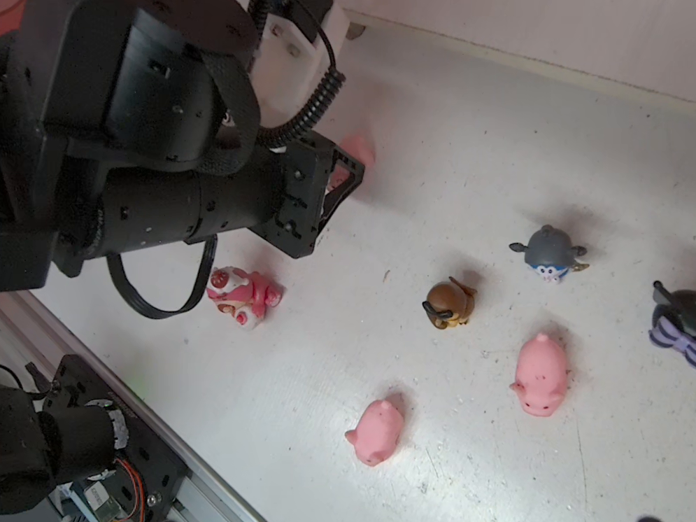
### camera to the point at (413, 408) distance pls
a: 13.6 in b: 20.6 in
a

### Estimate depth: the point at (106, 382).
a: 14.0 in b: 20.3 in
b

### If I'm looking through this camera, how far away is the point at (640, 399)?
a: 19.6 in b: 5.8 in c: 10.7 in
c

### The point at (238, 120) from the point at (106, 382), distance?
a: 95.6 in b: 52.7 in c: 29.1 in d: 16.0 in
d

### Which has the larger depth value, the point at (238, 120) or the point at (621, 241)?
a: the point at (238, 120) b: the point at (621, 241)
b

### In this picture, how far from the camera is the point at (402, 168)?
a: 26.2 in b: 8.4 in c: 14.9 in
c

